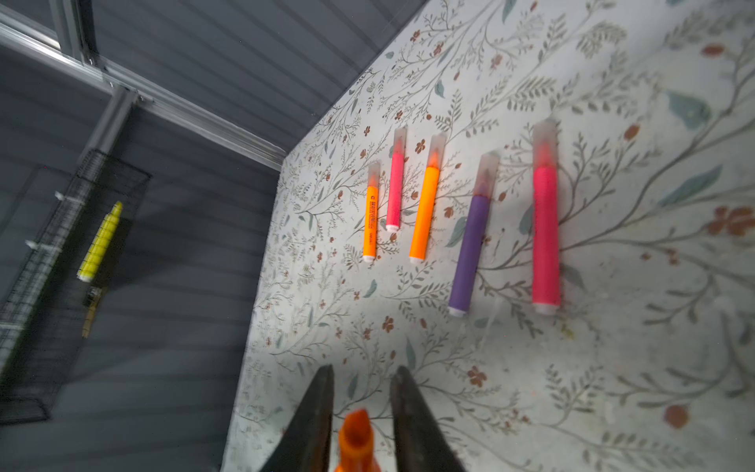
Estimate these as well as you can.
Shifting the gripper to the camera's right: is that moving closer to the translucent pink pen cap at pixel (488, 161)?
Yes

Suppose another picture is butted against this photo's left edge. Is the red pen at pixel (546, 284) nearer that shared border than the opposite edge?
No

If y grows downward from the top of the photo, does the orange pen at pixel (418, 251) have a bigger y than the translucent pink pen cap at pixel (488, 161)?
Yes

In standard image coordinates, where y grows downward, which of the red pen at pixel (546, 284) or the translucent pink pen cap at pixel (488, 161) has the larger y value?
The red pen

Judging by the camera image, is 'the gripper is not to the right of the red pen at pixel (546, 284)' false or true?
True

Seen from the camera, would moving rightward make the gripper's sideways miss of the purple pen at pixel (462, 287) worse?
No

